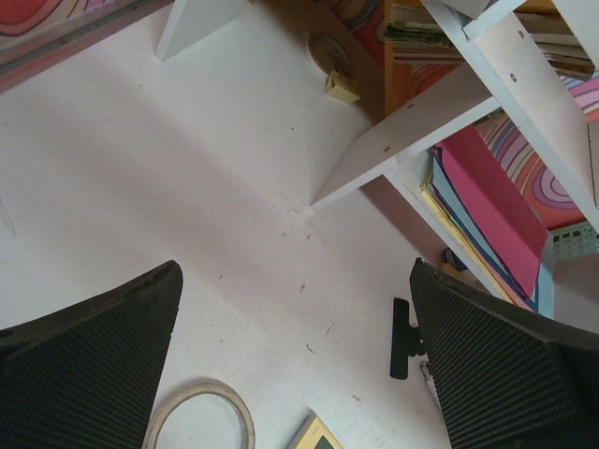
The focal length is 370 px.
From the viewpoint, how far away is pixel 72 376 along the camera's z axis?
80mm

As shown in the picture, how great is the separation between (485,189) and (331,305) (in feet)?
0.784

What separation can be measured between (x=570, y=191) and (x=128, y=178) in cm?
38.8

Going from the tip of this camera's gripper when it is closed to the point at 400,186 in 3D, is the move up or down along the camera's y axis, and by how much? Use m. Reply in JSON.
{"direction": "up", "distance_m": 0.057}

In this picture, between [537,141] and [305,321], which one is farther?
[305,321]

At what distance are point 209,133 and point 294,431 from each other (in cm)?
32.0

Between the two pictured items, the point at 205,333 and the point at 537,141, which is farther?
the point at 205,333

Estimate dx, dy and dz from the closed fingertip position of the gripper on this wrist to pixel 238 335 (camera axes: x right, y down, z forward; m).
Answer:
(-0.057, 0.088, 0.200)

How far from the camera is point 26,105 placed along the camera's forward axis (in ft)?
1.016

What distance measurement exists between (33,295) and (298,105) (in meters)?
0.377

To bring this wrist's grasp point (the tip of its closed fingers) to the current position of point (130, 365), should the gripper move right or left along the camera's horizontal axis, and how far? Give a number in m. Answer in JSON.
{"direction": "left", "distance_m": 0.047}

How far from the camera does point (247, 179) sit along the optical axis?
41.6 cm

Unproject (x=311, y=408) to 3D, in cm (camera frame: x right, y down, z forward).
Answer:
(1.1, 18.5, 36.7)

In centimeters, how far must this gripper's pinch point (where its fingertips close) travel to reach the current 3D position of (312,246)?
28.9

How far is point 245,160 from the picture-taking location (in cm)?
42.4

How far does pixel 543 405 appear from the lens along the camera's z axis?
0.218 ft

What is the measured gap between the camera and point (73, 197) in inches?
12.06

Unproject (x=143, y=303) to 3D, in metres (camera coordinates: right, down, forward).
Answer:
(-0.048, 0.025, 0.114)

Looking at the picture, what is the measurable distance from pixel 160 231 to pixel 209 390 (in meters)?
0.147

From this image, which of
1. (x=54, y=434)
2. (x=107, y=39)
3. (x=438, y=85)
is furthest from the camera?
(x=438, y=85)

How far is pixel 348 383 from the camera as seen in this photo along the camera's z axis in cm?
40.3

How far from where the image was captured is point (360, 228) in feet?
1.631

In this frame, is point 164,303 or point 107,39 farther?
point 107,39

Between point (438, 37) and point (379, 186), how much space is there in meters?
0.209

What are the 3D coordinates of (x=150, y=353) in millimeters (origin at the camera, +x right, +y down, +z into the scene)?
(-48, 42, 118)

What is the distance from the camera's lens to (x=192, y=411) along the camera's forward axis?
0.303 meters

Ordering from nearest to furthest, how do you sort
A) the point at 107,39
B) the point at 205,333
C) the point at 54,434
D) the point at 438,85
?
the point at 54,434 < the point at 205,333 < the point at 107,39 < the point at 438,85
